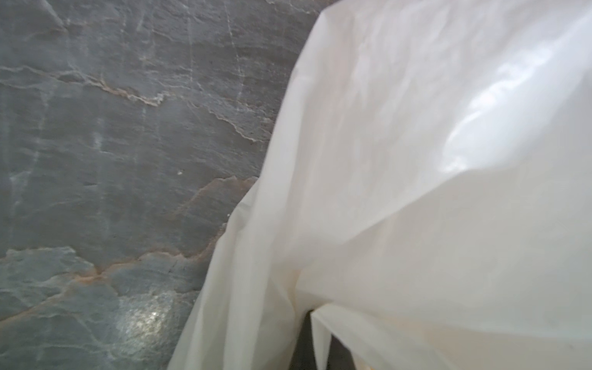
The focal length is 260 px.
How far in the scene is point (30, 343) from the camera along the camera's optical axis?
0.100 metres

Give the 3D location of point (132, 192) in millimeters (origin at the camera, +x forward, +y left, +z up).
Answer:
(109, 64, -3)

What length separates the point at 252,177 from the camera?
11.7 cm

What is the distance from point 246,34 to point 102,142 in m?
0.073

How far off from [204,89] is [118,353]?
0.334 feet

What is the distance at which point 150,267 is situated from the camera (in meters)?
0.108

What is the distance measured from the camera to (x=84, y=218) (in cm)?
10.5

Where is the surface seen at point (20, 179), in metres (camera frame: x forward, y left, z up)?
(0.102, 0.097, 0.002)

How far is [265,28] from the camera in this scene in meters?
0.122

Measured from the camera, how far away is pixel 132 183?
0.109m

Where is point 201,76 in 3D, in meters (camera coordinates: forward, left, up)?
(0.116, 0.040, 0.044)

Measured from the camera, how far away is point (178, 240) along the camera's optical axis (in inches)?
4.35

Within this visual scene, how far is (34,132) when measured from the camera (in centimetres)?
10.4

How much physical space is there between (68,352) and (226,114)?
0.100 metres

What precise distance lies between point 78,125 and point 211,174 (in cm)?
5.0

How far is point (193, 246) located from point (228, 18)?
95 mm

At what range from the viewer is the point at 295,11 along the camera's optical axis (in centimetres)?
12.6

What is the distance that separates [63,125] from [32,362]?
7.9 cm
